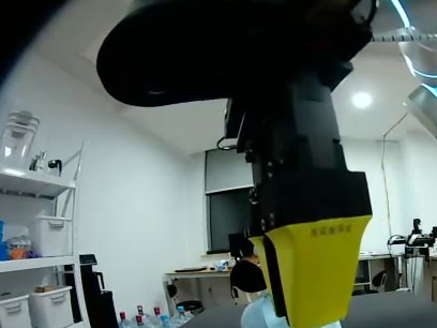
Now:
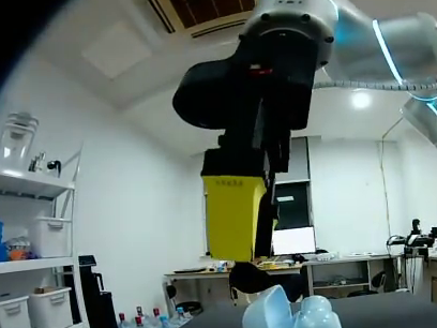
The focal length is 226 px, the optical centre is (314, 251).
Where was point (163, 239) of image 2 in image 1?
[164, 238]
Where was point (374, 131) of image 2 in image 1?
[375, 130]
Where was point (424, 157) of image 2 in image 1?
[426, 156]
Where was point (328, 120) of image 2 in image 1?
hidden
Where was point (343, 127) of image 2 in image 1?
[344, 126]
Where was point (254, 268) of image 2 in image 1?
[255, 267]
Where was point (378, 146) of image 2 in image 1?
[379, 145]
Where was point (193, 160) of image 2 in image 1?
[193, 159]
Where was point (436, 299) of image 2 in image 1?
[436, 299]
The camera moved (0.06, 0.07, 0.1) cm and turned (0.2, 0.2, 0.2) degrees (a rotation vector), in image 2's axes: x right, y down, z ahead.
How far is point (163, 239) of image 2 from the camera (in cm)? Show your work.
Same point in image 1: (164, 238)
Lens distortion: too large to triangulate
Estimated depth ≈ 235.9 cm
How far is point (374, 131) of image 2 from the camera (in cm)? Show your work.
Same point in image 1: (375, 130)
Lens distortion: too large to triangulate
Estimated depth ≈ 275.1 cm
